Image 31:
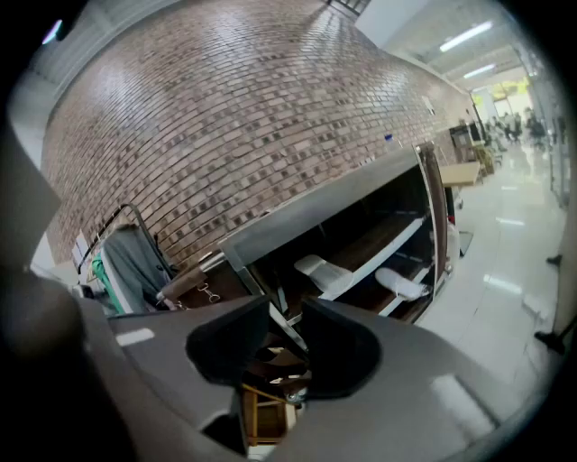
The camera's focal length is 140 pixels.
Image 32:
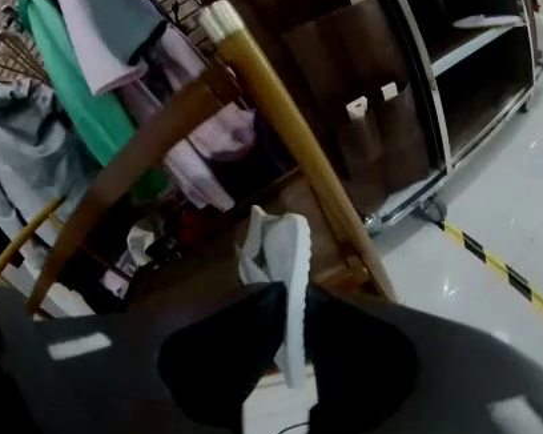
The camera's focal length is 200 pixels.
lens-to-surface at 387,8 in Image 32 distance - 9 inches
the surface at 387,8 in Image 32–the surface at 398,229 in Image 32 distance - 25 inches
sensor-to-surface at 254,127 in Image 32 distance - 18 inches
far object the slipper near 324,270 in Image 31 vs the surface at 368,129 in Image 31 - the surface at 368,129 in Image 31
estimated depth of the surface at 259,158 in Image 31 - 29 inches
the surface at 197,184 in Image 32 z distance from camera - 21 inches
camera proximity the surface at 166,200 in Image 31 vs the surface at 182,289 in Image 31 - the surface at 182,289 in Image 31
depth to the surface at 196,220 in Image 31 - 28 inches
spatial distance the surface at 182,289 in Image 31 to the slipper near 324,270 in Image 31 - 18 inches
